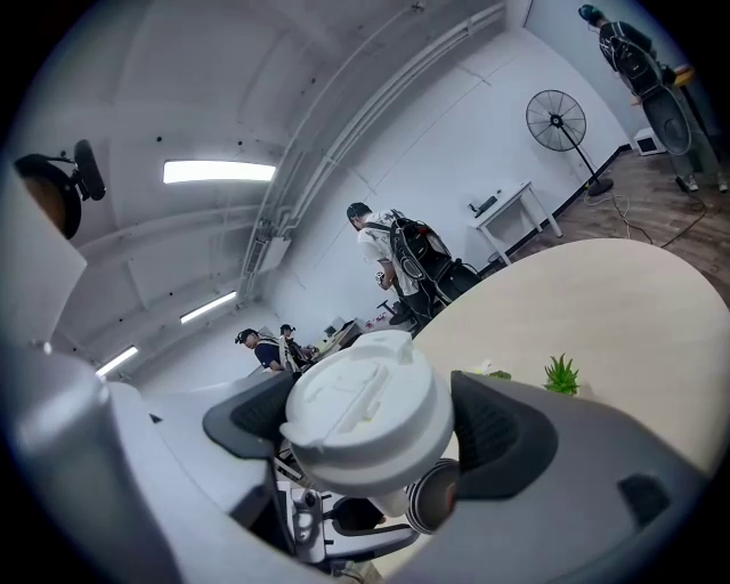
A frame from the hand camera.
Where in the image can you see the lid?
=> 365,399
